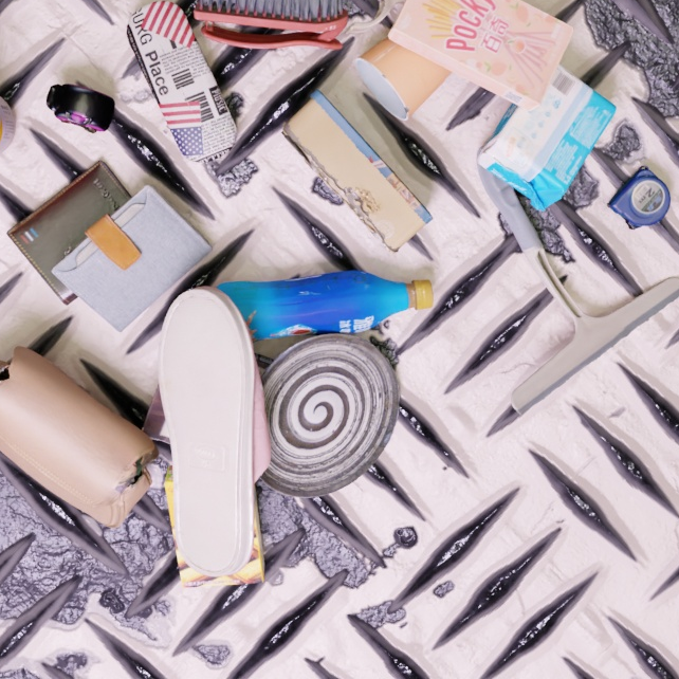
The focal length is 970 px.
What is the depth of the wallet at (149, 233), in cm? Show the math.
Edges: (84, 303), (180, 215)
Physical span ≈ 12.9 cm
Span in pixels = sqrt((180 - 84)^2 + (303 - 215)^2) = 130 px
Depth = focal length * physical span / span in pixels = 970 * 12.9 / 130 = 96.3 cm
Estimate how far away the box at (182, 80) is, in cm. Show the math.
Edges: (147, 4), (217, 156)
Physical span ≈ 16.5 cm
Span in pixels = sqrt((217 - 147)^2 + (156 - 4)^2) = 167 px
Depth = focal length * physical span / span in pixels = 970 * 16.5 / 167 = 95.8 cm
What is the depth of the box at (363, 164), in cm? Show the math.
Edges: (298, 110), (413, 237)
Physical span ≈ 16.8 cm
Span in pixels = sqrt((413 - 298)^2 + (237 - 110)^2) = 171 px
Depth = focal length * physical span / span in pixels = 970 * 16.8 / 171 = 95.3 cm
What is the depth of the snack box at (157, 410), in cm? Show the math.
Edges: (152, 440), (263, 353)
Physical span ≈ 14.4 cm
Span in pixels = sqrt((263 - 152)^2 + (440 - 353)^2) = 141 px
Depth = focal length * physical span / span in pixels = 970 * 14.4 / 141 = 99.1 cm
